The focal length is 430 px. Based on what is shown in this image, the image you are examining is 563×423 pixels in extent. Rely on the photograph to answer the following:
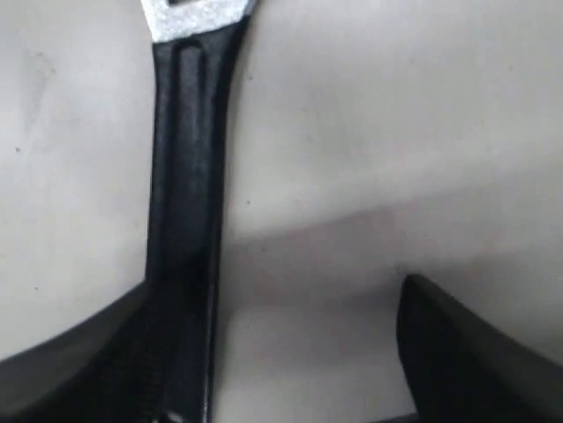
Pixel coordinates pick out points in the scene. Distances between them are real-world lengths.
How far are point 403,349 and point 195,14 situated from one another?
10.0 cm

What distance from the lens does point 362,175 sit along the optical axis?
0.12 metres

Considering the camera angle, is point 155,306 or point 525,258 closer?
point 155,306

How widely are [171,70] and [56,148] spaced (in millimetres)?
43

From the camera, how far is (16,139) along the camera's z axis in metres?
0.13

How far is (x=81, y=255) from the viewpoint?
13.8 centimetres

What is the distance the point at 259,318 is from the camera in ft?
0.45

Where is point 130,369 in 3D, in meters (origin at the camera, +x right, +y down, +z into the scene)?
(-0.028, 0.029, 0.083)

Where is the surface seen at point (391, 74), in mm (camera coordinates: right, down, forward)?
(28, -34, 109)

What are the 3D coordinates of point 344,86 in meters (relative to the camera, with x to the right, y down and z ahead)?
(0.016, -0.032, 0.111)

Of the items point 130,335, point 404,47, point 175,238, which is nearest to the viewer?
point 130,335

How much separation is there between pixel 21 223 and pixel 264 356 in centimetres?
8.7

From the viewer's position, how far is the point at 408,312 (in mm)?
110

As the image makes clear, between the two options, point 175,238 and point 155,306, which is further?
point 175,238

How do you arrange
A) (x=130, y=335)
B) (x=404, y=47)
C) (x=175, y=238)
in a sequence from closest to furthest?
(x=130, y=335) < (x=404, y=47) < (x=175, y=238)

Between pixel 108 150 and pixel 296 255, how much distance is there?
0.06 m

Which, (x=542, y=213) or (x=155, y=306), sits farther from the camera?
(x=542, y=213)

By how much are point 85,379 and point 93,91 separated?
83 millimetres

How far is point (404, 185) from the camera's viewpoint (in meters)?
0.12

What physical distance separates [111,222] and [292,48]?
0.07 m

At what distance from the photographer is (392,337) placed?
13.4cm

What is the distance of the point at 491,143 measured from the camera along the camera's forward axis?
111 millimetres

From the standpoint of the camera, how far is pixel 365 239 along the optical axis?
125 mm
